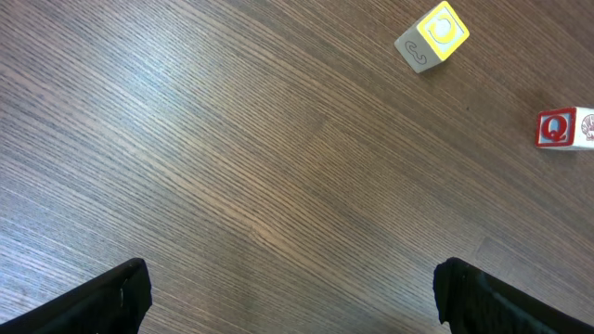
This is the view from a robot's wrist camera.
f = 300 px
Looking at the image, how far left or right of the fingertips is the red-faced cube at pixel (566,124), in cm? Use signs: + is right.
Answer:
+20.5
Looking at the image, how far left or right of the fingertips is the letter-A cube at pixel (438,32), in cm? Count right as positive.
Answer:
+9.3
find the forward offset of the letter-A cube at pixel (438,32) from the fingertips along the tool axis
Answer in cm.
Answer:
14.7
What advance is still needed to bring the fingertips level with the red-faced cube at pixel (566,124), in cm?
Answer:
14.9
